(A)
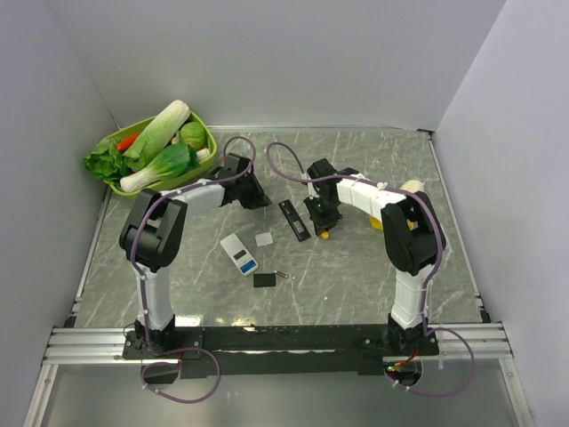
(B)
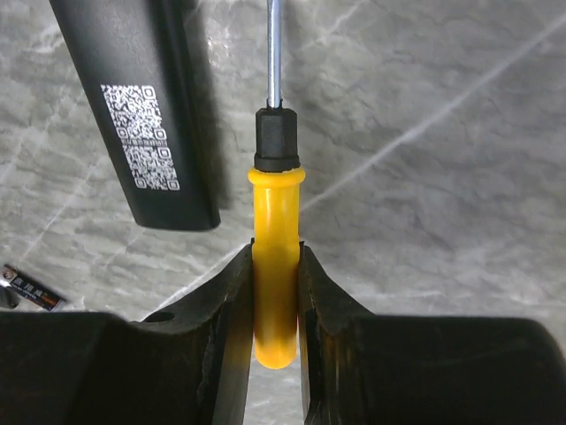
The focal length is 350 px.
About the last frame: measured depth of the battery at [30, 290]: 21.1 centimetres
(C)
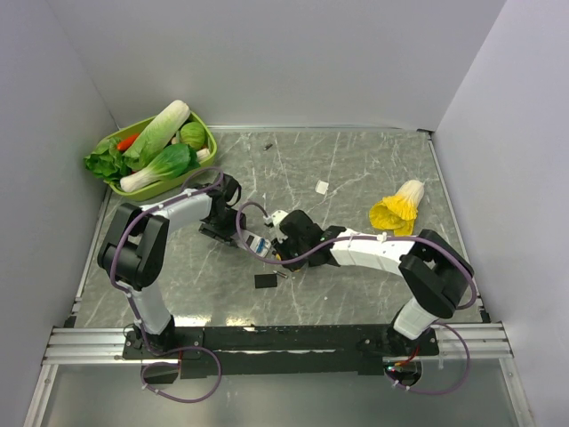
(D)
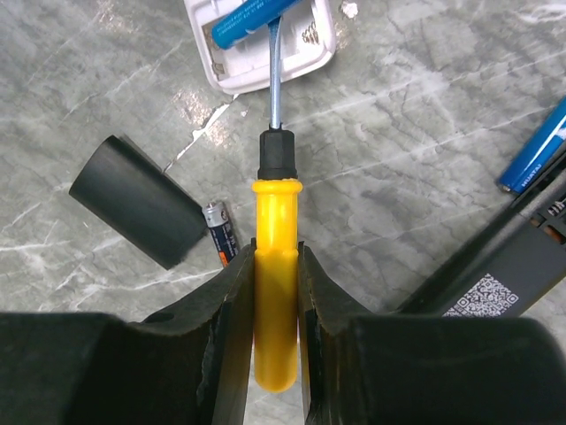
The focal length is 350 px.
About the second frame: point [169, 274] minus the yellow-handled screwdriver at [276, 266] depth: 7.5 centimetres
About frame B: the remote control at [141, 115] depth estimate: 11.8 centimetres
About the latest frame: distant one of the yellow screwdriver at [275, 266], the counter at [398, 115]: the counter
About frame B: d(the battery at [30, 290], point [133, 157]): 14.7 centimetres
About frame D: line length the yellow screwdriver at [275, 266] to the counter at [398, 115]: 8.4 centimetres
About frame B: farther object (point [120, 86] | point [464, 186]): point [464, 186]
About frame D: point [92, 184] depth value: 16.3 centimetres
